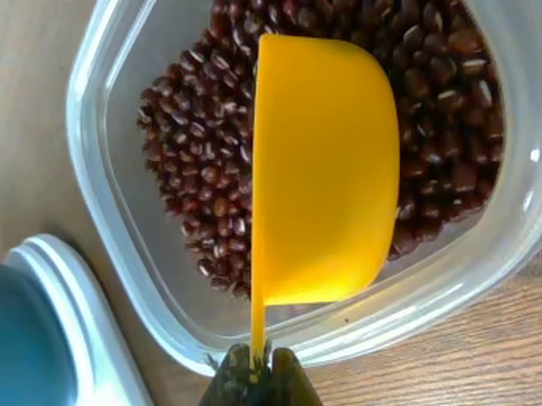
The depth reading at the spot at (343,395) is 23.3 centimeters.
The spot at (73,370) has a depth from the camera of 37.3 centimeters.
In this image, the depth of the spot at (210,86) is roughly 17.0 centimeters.
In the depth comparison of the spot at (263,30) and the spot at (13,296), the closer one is the spot at (263,30).
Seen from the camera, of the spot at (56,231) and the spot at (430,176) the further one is the spot at (56,231).
